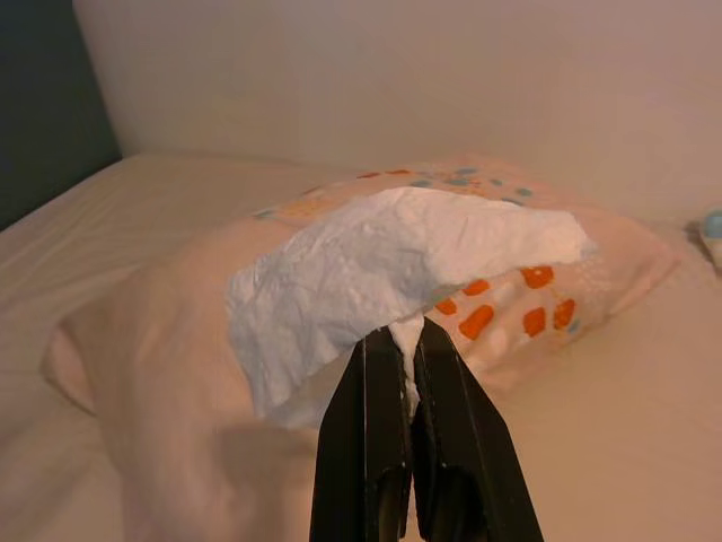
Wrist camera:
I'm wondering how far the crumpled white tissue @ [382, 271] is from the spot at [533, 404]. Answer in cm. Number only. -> 40.9
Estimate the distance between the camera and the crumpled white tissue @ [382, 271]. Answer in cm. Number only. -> 10.4
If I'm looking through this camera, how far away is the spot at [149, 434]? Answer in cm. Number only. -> 30.9
